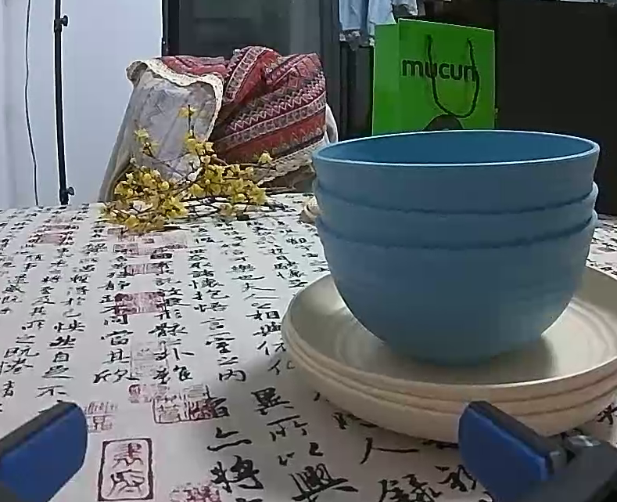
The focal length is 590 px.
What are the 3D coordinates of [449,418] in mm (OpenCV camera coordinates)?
(56, 66, 222)

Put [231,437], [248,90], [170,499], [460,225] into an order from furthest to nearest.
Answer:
[248,90] > [231,437] > [460,225] > [170,499]

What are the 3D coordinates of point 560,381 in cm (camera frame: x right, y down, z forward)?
(10.1, 5.1, 21.4)

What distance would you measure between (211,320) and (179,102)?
92.0 centimetres

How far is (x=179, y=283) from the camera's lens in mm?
472

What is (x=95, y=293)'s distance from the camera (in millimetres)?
444

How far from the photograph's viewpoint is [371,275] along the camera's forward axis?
0.845 ft

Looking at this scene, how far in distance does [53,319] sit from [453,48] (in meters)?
0.678

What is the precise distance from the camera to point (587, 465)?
8.6 cm

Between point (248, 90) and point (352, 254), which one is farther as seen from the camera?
point (248, 90)

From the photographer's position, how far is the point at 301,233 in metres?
0.655

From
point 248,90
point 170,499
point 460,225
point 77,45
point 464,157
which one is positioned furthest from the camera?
point 77,45

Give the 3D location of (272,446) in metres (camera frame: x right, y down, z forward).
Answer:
(-0.015, 0.086, 0.248)

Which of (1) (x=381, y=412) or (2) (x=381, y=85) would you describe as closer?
(1) (x=381, y=412)

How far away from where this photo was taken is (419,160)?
0.359 metres

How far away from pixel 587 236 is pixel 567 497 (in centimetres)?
20.3

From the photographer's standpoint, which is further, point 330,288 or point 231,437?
point 330,288

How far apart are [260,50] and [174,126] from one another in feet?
1.010

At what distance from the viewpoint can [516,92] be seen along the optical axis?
2.746 feet

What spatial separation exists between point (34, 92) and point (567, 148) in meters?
1.838

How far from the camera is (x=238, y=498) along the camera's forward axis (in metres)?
0.212

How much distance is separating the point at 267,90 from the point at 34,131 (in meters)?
0.931

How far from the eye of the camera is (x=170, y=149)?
3.857 ft
